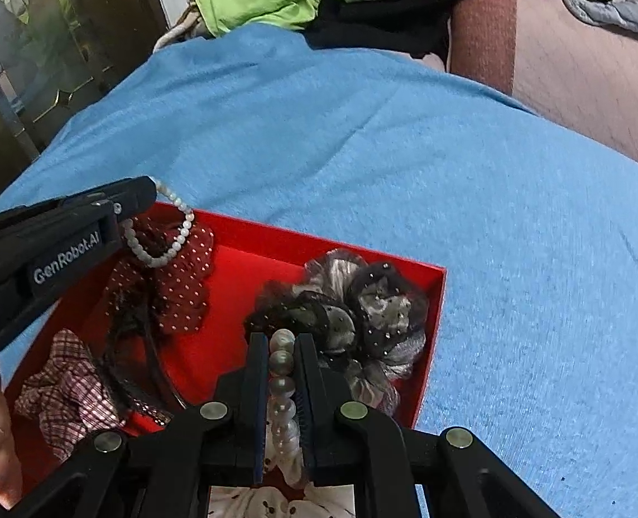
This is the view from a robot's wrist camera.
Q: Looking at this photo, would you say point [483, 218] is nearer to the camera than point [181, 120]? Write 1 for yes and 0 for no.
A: 1
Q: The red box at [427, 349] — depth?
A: about 16.7 centimetres
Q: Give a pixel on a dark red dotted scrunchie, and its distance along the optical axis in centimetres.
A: [184, 288], 20.6 centimetres
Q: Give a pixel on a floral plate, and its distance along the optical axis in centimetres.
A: No floral plate in view, so I can't say.
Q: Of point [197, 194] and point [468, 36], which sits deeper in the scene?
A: point [468, 36]
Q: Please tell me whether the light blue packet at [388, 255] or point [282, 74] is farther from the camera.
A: I can't see the light blue packet here.
